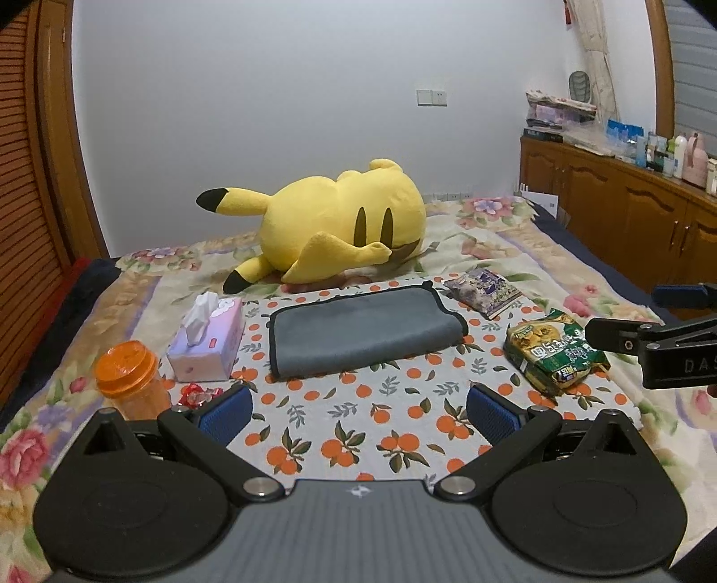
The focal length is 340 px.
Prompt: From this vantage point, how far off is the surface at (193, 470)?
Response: 2.4 inches, roughly.

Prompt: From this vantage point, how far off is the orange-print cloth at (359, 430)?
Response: 15.2 inches, roughly.

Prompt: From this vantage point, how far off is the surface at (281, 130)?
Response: 59.1 inches, roughly.

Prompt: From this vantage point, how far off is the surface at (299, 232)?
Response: 26.9 inches, roughly.

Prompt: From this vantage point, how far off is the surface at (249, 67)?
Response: 50.4 inches, roughly.

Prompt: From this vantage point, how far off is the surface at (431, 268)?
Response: 30.9 inches, roughly.

